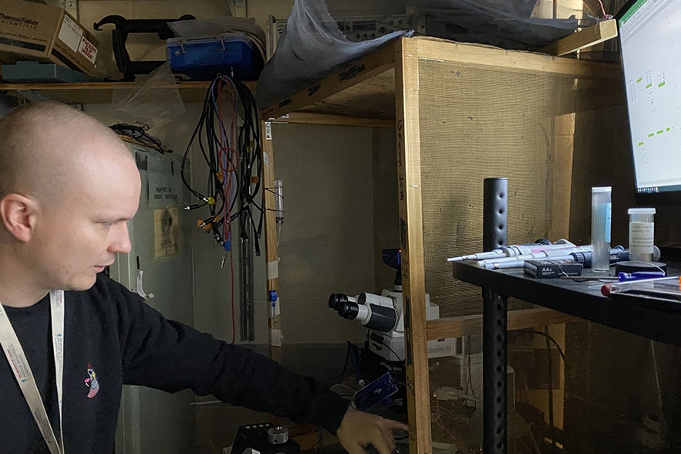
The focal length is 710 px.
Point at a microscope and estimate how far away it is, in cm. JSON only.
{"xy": [382, 327], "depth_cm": 164.1}
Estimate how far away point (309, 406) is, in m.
1.625
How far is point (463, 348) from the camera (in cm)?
138.3
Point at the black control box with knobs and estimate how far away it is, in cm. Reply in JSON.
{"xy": [265, 452], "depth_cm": 177.1}
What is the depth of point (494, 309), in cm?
122.8
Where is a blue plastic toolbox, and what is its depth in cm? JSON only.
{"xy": [215, 57], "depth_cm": 212.8}
